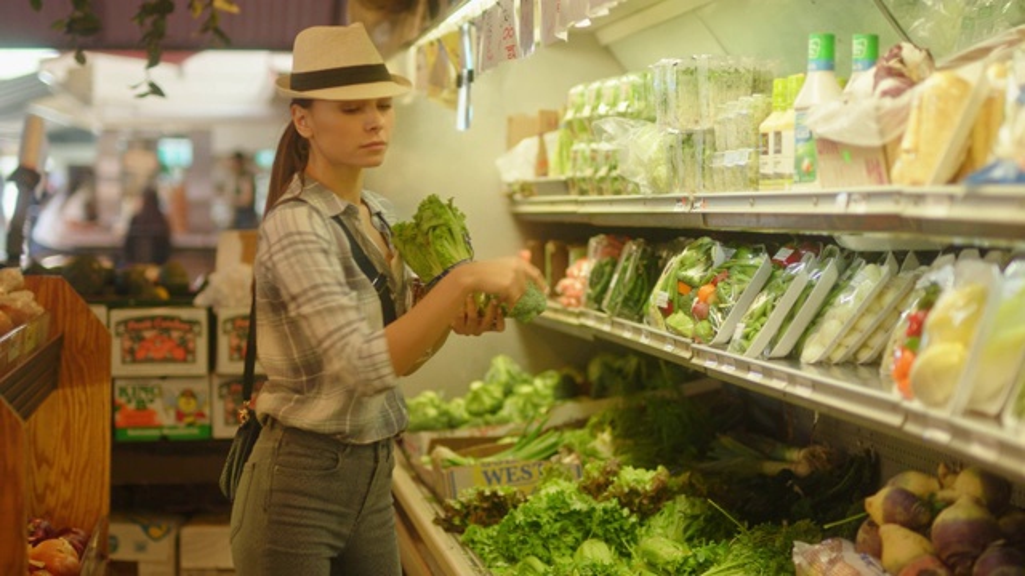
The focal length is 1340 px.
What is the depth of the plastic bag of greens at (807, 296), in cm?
346.9
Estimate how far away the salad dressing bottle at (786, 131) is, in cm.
337.1
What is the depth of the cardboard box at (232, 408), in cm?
655.9
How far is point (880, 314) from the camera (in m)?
3.268
